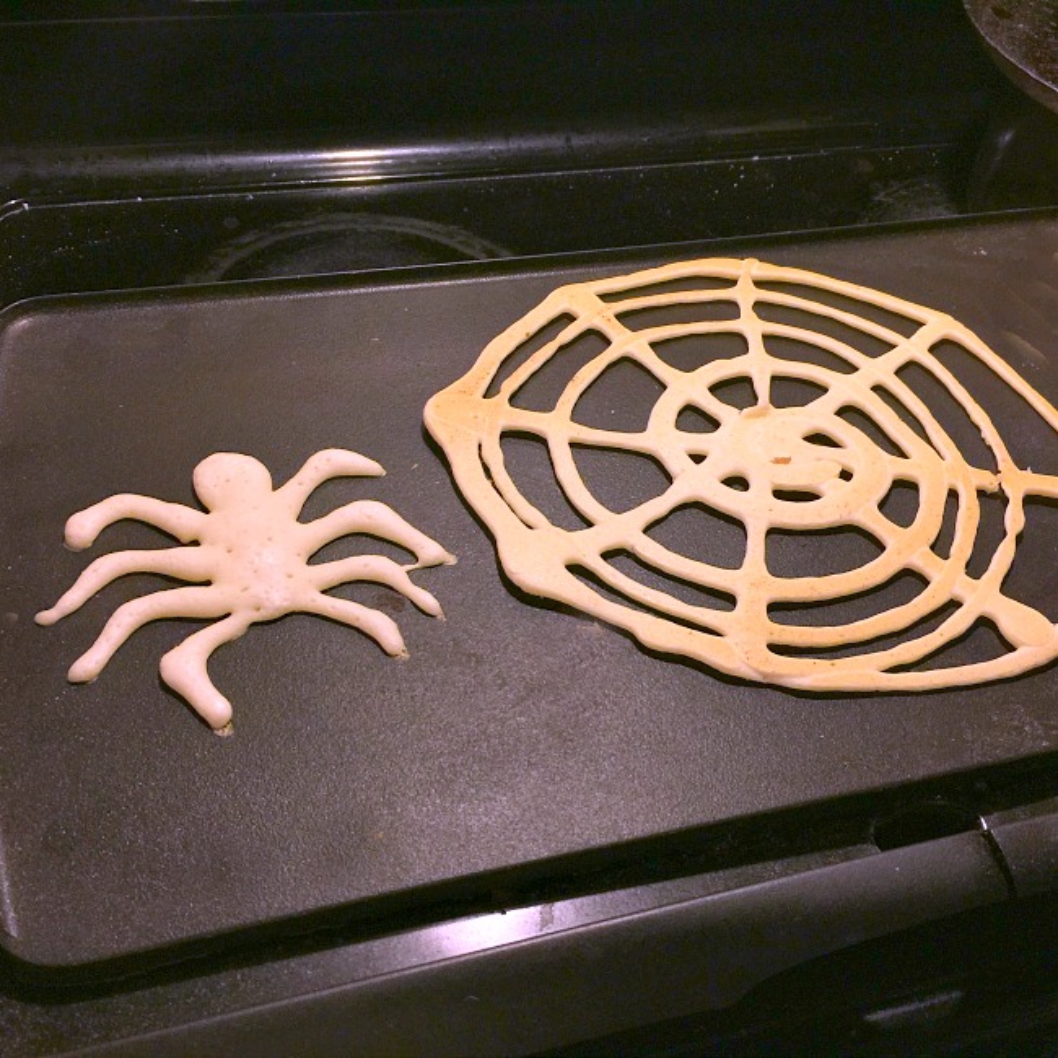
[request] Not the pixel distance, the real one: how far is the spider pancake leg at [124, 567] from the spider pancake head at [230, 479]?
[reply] The spider pancake leg at [124, 567] and the spider pancake head at [230, 479] sit about 51 mm from each other.
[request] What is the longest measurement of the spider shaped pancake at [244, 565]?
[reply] The longest side of the spider shaped pancake at [244, 565] is approximately 138 mm.
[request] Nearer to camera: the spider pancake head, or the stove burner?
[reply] Of the spider pancake head and the stove burner, nearest the camera position is the spider pancake head.
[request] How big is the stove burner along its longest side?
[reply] End to end, the stove burner spans about 140 mm.
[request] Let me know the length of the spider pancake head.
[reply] The estimated length of the spider pancake head is 27 mm.
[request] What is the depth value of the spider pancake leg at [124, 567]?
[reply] The spider pancake leg at [124, 567] has a depth from the camera of 583 mm.
